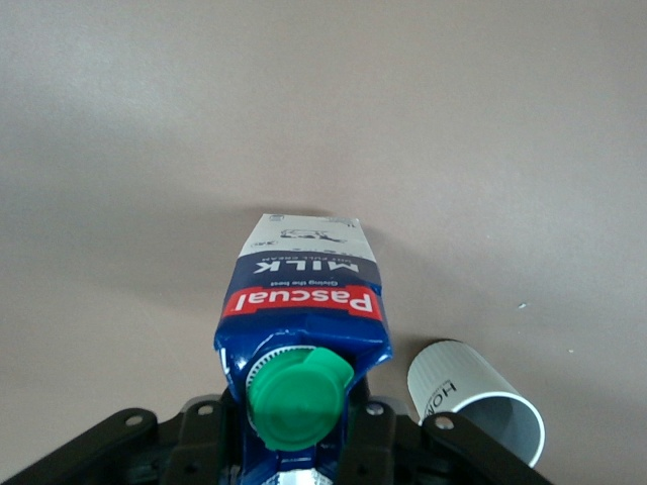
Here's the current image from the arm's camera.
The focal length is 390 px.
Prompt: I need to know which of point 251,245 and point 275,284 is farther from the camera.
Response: Point 251,245.

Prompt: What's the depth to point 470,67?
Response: 32.7 centimeters.

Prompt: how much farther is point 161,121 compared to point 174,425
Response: 20.8 centimeters.

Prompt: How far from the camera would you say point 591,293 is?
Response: 36.9 centimeters.

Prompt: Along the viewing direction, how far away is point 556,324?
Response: 37.3 centimeters.

